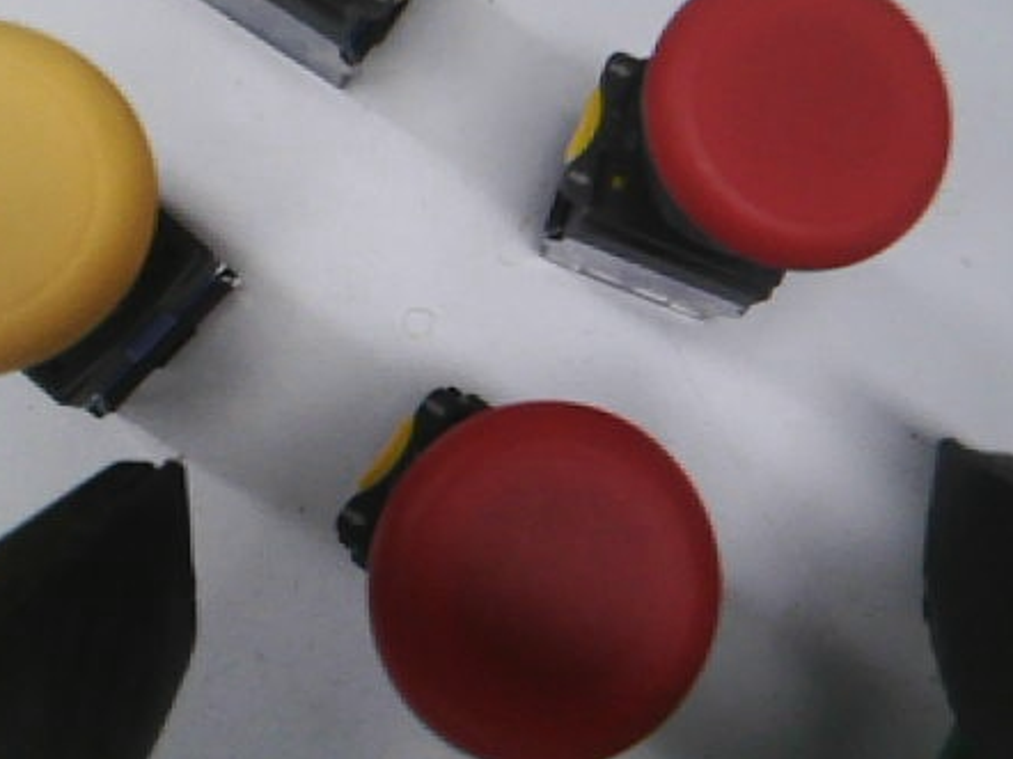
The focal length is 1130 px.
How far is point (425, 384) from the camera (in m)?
0.20
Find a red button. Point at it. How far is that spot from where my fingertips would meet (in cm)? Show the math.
Where the fingertips would meet: at (554, 598), depth ≈ 11.6 cm
Red button: at (544, 565), depth ≈ 12.1 cm
Ahead = object depth - fingertip depth = 12.1 - 11.6 = 0.5 cm
Right of the fingertips ≈ -0.1 cm
Down from the fingertips ≈ -0.2 cm
Total distance = √(ahead² + right² + down²) = √(0.5² + (-0.1)² + (-0.2)²) = 0.5 cm
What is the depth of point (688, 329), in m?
0.21
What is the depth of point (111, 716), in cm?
9.7
